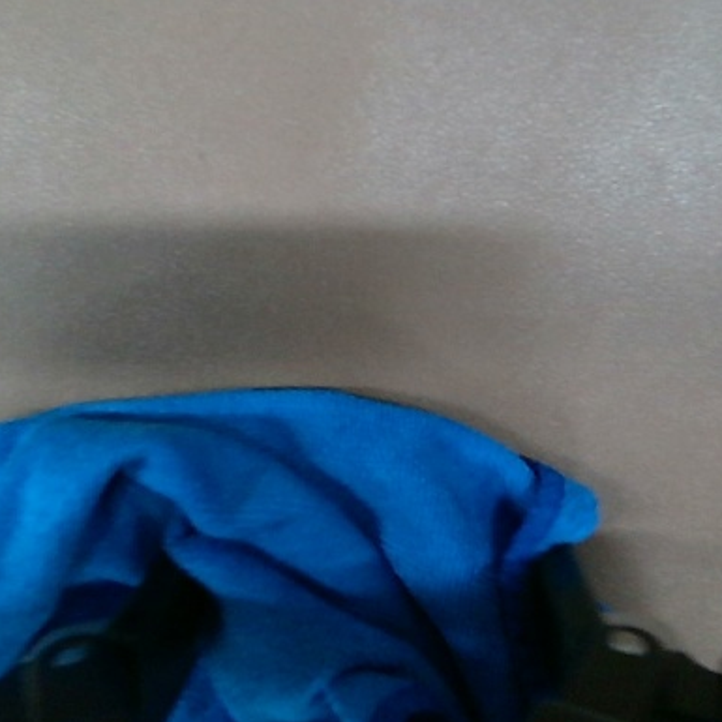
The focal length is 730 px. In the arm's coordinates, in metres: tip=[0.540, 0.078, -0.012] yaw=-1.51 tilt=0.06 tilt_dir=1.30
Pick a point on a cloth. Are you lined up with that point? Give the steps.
Cloth: at (323, 496)
Spot straight below the gripper: (371, 565)
Gap right in the image ≈ -0.006 m
Gap up in the image ≈ 0.025 m
Image right, in the arm's axes = (cos(yaw), sin(yaw)) = (cos(-1.51), sin(-1.51)) = (0.061, -0.998)
Image up, in the arm's axes = (-sin(yaw), cos(yaw)) = (0.998, 0.061)
Move = gap right × image right + gap up × image up = -0.006 × (0.061, -0.998) + 0.025 × (0.998, 0.061) = (0.025, 0.008) m
Goal = tip + move = (0.540, 0.078) + (0.025, 0.008) = (0.565, 0.086) m
Length of the move = √(0.025² + 0.008²) = 0.026 m
Lined up (within 0.02 m)? 0.026 ≥ 0.02, so no
